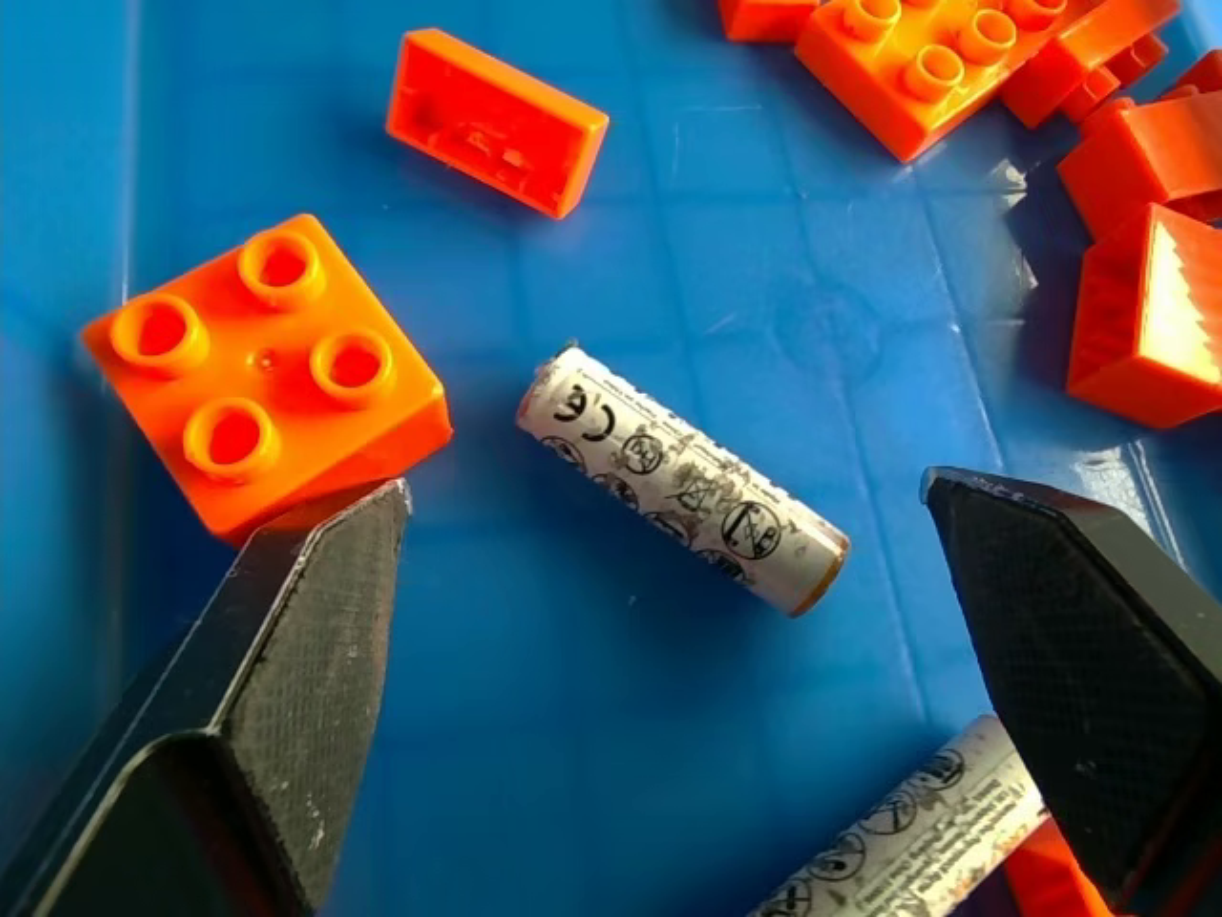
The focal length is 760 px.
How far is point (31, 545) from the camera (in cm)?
9.0
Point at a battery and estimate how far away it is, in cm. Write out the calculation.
Location: (659, 467)
Edge pixels: (535, 379), (830, 584)
Size in pixels = √((830 − 535)² + (584 − 379)²) = 359 px
Real size ≈ 4.9 cm
Depth = focal length × real size ÷ size in pixels = 760 × 4.9 ÷ 359 = 10.4 cm
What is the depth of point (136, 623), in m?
0.097
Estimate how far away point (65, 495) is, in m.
0.095
